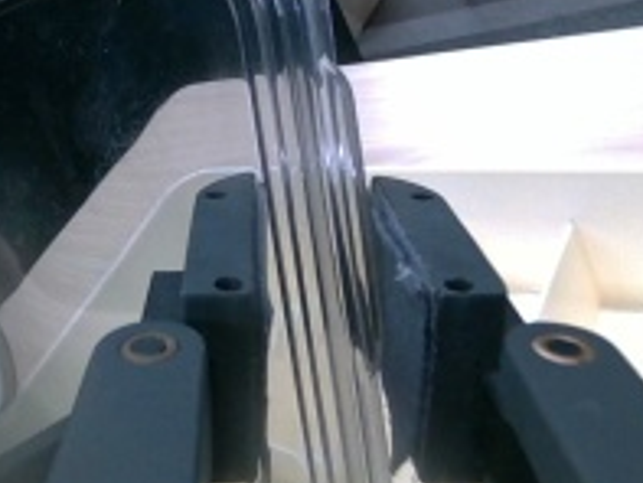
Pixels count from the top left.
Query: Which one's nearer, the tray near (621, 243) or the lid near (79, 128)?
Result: lid
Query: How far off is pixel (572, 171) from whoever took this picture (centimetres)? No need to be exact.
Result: 28
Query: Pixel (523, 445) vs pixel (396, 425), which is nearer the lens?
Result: pixel (523, 445)
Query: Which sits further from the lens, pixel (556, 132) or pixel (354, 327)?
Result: pixel (556, 132)
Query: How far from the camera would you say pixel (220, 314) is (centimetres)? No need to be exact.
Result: 8
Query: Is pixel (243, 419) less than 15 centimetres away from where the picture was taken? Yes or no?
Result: yes
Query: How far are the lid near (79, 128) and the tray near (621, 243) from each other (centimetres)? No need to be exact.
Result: 21
